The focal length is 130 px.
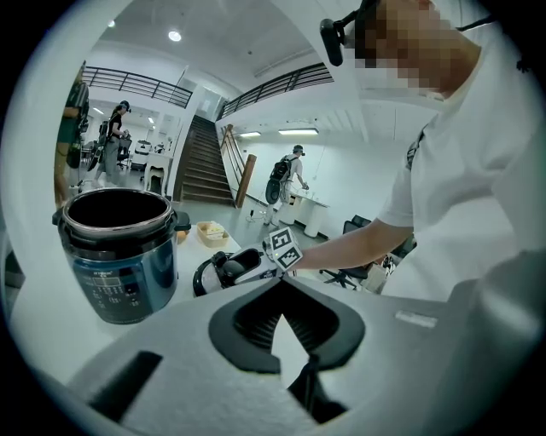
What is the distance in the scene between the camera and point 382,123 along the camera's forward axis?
164.2 cm

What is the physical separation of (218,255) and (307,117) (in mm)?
3436

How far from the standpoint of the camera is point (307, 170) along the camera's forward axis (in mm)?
3208

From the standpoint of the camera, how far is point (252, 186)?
4506 millimetres

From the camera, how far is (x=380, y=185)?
2.15 m

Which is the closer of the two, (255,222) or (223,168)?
(255,222)

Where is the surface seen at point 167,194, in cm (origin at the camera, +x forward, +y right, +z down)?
(188.9, -193.8, -38.7)

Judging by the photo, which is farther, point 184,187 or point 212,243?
point 184,187

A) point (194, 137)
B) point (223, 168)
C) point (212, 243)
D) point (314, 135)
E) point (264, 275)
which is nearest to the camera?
point (264, 275)

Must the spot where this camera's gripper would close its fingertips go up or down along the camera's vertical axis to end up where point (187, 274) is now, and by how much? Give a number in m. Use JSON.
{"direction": "down", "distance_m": 0.129}

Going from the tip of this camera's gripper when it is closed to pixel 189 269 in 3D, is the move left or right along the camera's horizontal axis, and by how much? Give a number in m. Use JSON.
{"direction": "left", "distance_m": 0.288}

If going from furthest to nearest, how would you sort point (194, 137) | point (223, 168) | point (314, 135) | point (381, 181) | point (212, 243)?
1. point (223, 168)
2. point (314, 135)
3. point (381, 181)
4. point (194, 137)
5. point (212, 243)

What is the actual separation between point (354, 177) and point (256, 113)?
3141 mm

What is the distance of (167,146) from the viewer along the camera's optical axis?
7.174ft

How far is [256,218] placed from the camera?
273.2cm

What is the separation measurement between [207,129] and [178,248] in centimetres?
560.9

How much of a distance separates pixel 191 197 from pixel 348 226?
2.97m

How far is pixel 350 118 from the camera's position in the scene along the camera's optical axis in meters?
2.02

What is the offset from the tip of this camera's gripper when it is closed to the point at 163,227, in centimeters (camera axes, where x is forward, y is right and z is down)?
(7.2, -20.4, -3.3)

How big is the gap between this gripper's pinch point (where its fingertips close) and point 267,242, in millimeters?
241

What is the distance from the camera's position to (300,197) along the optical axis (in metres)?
2.99

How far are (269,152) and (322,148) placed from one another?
6.173 ft

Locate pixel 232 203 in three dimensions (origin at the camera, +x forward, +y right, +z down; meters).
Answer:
(3.045, -1.064, -0.299)

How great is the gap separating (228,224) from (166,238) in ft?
6.33

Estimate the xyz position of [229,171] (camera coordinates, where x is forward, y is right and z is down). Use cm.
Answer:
(366.4, -142.5, -135.7)

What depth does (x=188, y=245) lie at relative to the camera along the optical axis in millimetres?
462

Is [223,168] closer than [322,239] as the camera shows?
No
